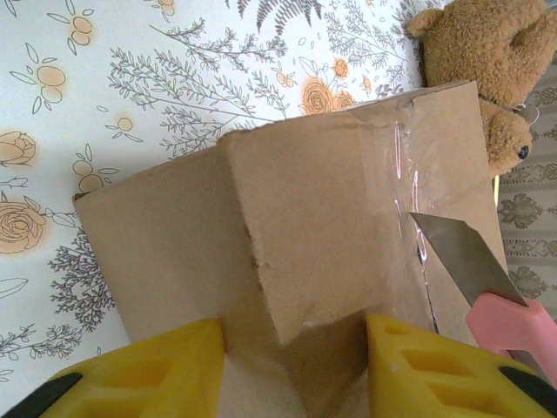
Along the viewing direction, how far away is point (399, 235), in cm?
10.1 cm or so.
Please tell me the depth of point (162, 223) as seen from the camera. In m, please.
Close to 0.102 m.
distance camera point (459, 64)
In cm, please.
Looks like 40.0 cm.
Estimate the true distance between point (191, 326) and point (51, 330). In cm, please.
About 14.0 cm, straight-line.
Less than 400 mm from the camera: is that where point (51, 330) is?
yes
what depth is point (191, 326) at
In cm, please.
8.6 cm.
